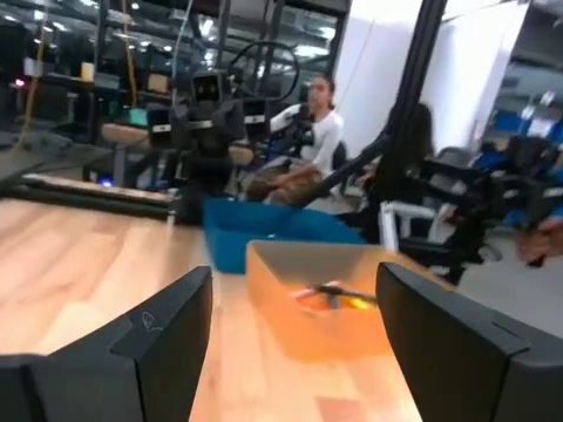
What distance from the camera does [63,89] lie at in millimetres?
4083

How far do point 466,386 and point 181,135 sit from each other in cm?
53.1

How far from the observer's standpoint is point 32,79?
13.070ft

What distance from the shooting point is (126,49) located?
13.166 ft

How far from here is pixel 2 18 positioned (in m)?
3.806

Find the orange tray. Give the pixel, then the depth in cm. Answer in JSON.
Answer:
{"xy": [331, 317], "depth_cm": 39.2}

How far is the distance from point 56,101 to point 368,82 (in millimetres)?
3465

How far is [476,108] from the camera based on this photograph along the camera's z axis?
4.221 metres

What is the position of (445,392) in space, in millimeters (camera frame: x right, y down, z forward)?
(32, 36, 76)

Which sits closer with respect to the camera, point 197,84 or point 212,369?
point 212,369

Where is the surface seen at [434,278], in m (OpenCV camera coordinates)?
(0.217, 0.096, 0.551)

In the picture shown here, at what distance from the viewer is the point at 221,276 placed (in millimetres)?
557

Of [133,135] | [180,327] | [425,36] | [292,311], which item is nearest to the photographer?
[180,327]

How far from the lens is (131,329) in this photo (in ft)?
0.215

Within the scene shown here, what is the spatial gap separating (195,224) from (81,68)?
4.150m

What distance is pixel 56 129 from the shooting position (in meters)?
4.210

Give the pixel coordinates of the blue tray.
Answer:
(266, 229)

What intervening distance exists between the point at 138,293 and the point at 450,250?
0.687 meters

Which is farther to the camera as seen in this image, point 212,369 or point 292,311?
point 292,311
